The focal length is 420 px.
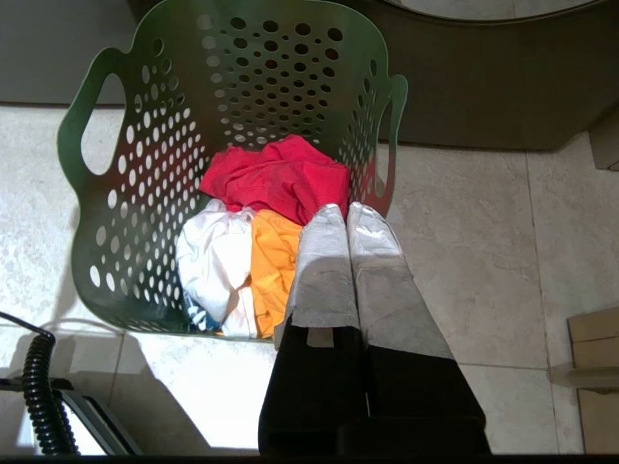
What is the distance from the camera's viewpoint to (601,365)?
60.0 cm

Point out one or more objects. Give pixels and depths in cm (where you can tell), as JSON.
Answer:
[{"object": "clothes", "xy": [264, 220], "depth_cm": 55.1}, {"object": "basket", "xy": [155, 193], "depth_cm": 51.2}, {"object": "coiled black cable", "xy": [42, 386]}]

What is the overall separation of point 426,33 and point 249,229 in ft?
1.098

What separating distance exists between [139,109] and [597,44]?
1.838ft

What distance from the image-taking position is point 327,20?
49.3 centimetres

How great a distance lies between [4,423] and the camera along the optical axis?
0.475 m

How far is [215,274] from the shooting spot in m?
0.541

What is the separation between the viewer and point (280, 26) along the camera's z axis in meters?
0.506

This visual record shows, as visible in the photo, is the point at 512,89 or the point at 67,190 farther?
the point at 67,190

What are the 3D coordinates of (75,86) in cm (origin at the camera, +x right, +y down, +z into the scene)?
(-38.9, -24.2, 68.8)

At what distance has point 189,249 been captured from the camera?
0.558 m

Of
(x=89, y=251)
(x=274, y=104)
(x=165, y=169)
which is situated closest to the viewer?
(x=89, y=251)

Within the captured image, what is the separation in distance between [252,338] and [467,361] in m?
0.339

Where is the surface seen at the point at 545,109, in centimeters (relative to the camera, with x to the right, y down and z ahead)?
(36.5, -19.0, 63.5)

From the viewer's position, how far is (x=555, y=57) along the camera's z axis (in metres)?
0.532

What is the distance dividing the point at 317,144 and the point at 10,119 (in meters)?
0.559

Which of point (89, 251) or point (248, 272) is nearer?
point (89, 251)

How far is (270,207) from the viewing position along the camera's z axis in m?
0.574
